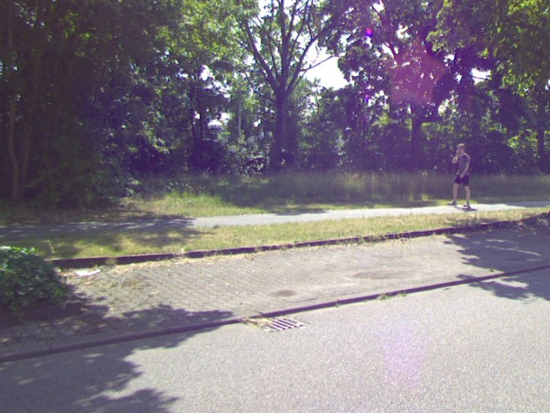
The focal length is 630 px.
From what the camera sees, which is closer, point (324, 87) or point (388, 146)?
point (324, 87)

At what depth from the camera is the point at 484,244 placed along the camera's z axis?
1112 centimetres

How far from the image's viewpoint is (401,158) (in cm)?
3431

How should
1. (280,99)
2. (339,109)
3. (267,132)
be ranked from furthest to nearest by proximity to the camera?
(267,132) > (339,109) > (280,99)

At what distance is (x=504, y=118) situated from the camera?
1109 inches

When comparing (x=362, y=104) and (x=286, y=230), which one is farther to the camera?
(x=362, y=104)

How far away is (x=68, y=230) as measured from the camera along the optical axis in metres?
11.4

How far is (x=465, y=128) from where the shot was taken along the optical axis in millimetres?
38828

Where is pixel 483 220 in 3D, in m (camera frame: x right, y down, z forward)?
(4.64, 0.32, 13.52)

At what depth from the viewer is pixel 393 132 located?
37.7m

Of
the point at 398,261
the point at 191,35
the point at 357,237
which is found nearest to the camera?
the point at 398,261

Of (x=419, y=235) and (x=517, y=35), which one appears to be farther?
(x=517, y=35)

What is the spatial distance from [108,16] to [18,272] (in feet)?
24.4

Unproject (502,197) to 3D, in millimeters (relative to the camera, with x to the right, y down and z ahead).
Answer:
(7860, -276, 20952)

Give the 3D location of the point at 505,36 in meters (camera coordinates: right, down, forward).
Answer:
(6.43, -4.58, 16.68)

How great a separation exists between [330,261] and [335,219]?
3.68 meters

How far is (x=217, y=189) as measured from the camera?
19284mm

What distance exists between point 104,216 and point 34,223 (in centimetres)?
153

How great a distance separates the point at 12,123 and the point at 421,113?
59.2 ft

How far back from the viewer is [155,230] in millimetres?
11006

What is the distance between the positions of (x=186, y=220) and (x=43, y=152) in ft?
20.0

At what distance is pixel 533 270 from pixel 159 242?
564 cm

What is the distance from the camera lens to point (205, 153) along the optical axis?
28.6 metres
